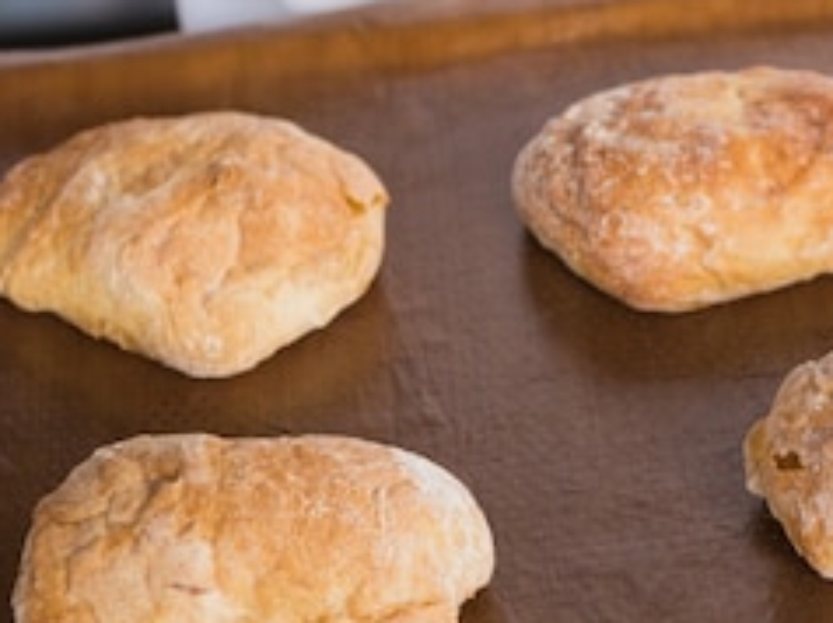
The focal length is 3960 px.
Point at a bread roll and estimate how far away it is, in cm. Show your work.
Position in the image: (250, 572)
Edge pixels: (15, 582), (491, 561)
Size in the image = sqrt((491 - 15)**2 + (582 - 561)**2) = 476 px
True size ~ 12.8 cm
Depth = focal length * true size / size in the image = 3960 * 12.8 / 476 = 106.5 cm
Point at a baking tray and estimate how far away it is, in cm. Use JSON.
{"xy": [680, 407], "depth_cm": 115.6}
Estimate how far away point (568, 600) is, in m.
1.086
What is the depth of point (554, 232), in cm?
119.3
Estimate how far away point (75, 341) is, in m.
1.188
